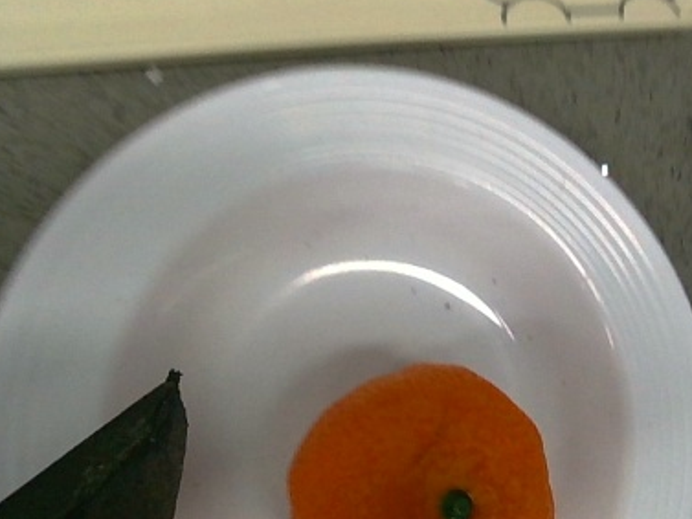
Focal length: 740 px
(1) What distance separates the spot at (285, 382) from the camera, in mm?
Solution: Around 231mm.
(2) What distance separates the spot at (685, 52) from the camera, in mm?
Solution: Around 309mm.
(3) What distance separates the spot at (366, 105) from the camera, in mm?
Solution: Around 233mm.
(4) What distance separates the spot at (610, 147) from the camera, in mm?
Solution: Around 285mm.
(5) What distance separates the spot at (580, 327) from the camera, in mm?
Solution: Around 233mm.
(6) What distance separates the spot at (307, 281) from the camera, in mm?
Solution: Around 239mm.
